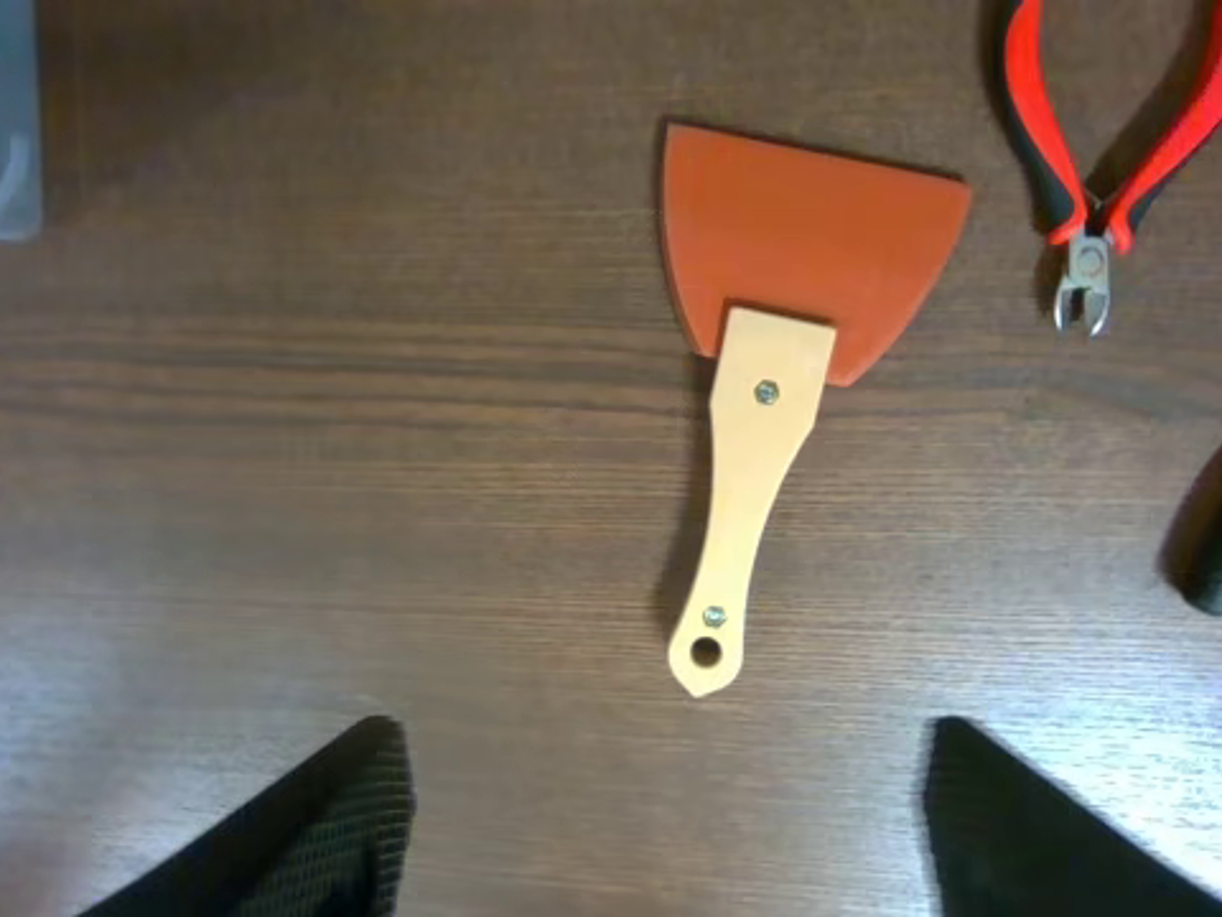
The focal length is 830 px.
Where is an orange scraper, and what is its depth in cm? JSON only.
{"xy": [810, 233], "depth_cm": 26.4}
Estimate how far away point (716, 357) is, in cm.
27.9
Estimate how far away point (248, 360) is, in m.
0.30
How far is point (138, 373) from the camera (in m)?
0.30
